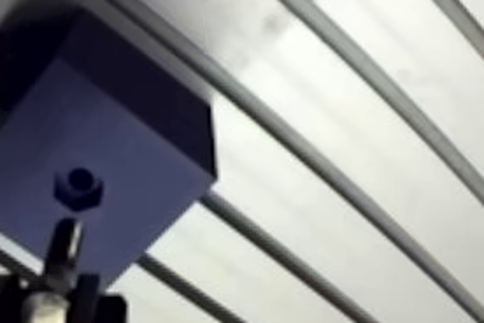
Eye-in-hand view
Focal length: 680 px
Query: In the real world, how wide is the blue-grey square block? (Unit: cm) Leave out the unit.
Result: 7
